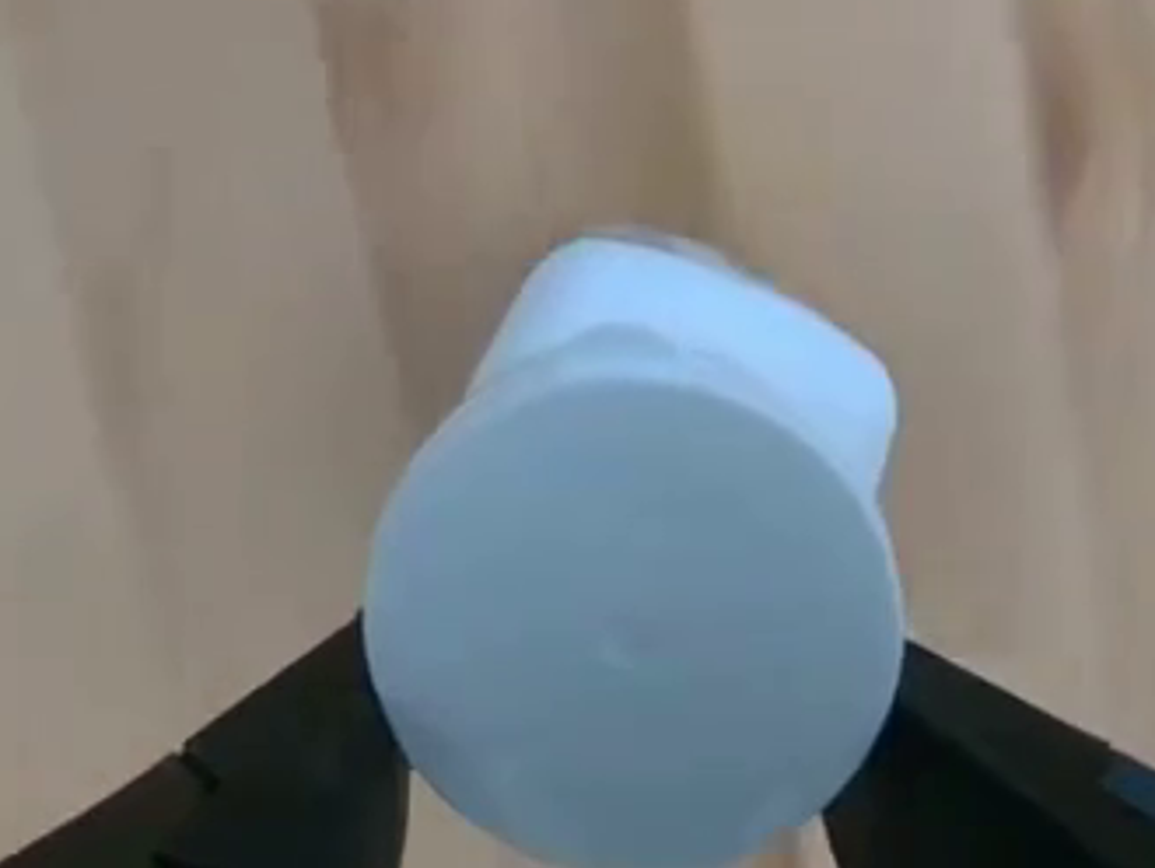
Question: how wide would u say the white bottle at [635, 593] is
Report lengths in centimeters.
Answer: 3.7

